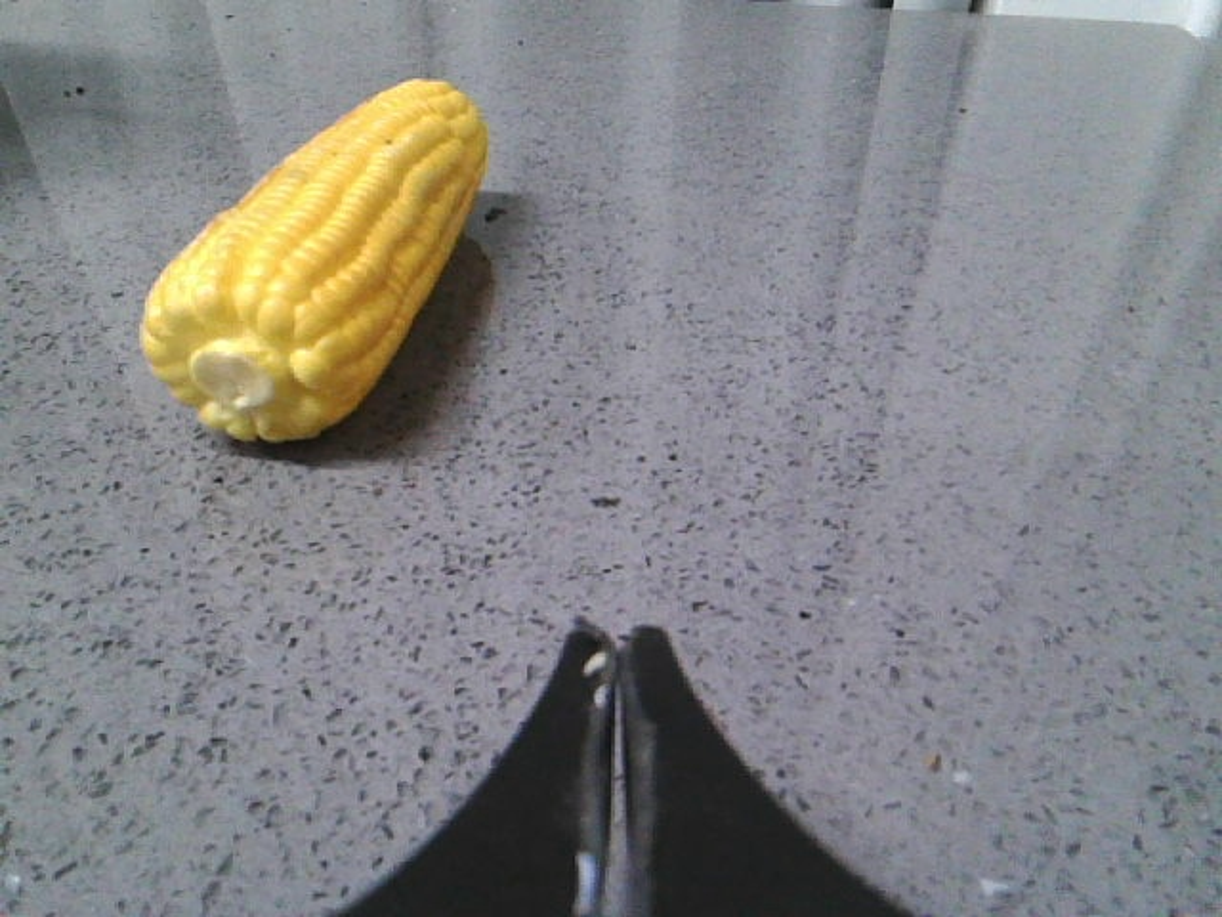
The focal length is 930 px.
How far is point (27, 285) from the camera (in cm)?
27.5
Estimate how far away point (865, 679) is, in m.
0.169
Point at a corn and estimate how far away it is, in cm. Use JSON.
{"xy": [316, 258], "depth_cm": 19.9}
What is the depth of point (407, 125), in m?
0.261
